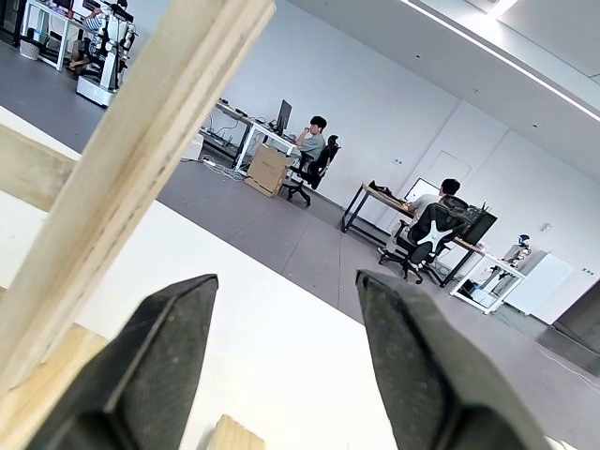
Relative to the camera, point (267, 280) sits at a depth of 389 millimeters.
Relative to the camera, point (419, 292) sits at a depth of 75 millimeters.
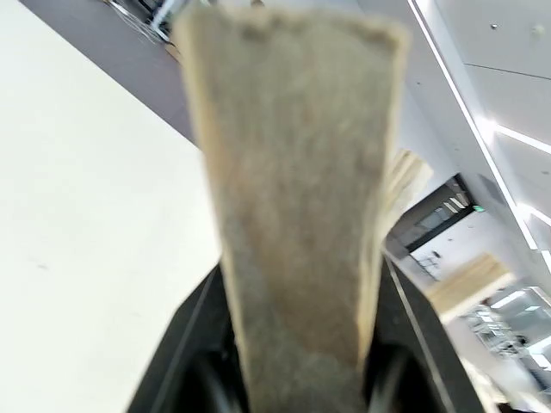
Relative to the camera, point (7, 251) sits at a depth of 180 millimeters.
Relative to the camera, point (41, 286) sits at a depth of 184 millimeters.
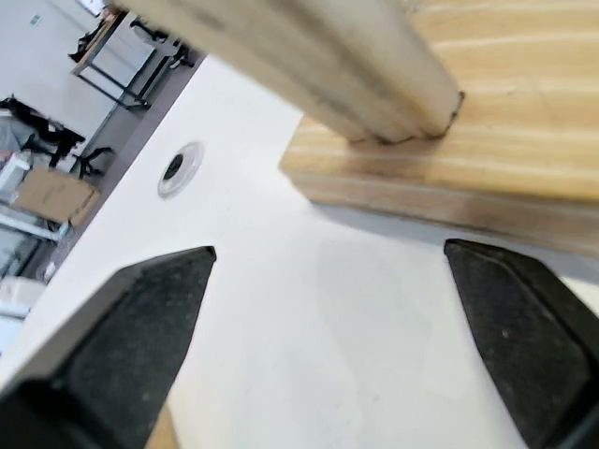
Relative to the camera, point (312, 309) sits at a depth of 127 millimeters.
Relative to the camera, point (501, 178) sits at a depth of 74 millimeters.
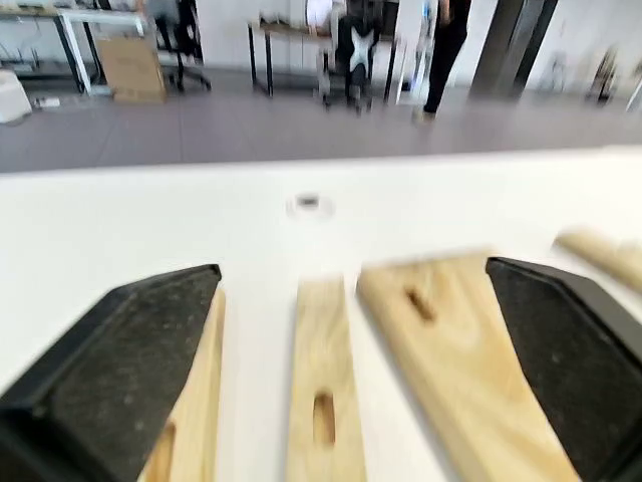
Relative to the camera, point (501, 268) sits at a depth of 90 millimeters.
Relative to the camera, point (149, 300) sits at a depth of 66 millimeters.
